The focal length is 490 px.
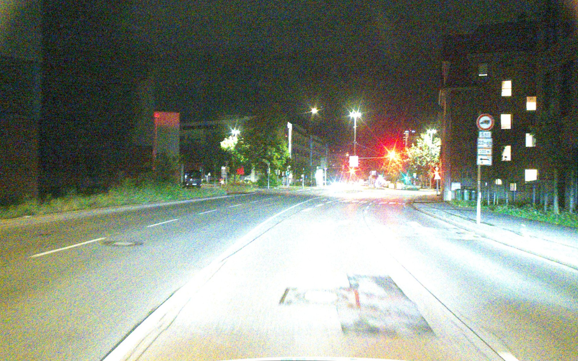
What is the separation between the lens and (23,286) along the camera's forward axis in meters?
7.06

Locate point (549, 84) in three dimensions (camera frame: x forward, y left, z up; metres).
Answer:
(29.94, -15.76, 5.47)

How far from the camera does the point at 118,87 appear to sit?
115 ft

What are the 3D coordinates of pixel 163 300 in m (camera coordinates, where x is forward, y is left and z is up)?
(6.25, 1.67, -1.50)

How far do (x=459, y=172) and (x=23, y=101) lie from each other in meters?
35.5

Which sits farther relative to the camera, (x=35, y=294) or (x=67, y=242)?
(x=67, y=242)

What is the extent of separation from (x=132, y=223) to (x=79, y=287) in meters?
9.73

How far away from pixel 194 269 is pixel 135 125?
105 feet

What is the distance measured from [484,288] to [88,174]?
109 feet

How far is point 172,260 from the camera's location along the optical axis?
919cm

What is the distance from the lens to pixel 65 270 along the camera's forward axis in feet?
26.1

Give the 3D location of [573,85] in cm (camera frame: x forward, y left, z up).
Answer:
(2535, -1460, 460)

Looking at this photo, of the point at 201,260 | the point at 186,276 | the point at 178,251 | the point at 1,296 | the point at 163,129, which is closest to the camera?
the point at 1,296

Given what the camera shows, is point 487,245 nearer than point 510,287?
No

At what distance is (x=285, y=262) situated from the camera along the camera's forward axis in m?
9.31

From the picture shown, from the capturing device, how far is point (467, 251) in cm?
1128

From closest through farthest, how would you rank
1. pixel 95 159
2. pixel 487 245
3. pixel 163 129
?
pixel 487 245, pixel 95 159, pixel 163 129

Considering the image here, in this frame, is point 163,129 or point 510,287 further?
point 163,129

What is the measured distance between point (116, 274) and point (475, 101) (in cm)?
4181

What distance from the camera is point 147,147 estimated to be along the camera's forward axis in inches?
1853

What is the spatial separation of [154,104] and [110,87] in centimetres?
1335

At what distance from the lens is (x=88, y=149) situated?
3399 centimetres

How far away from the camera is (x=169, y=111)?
78.8 meters
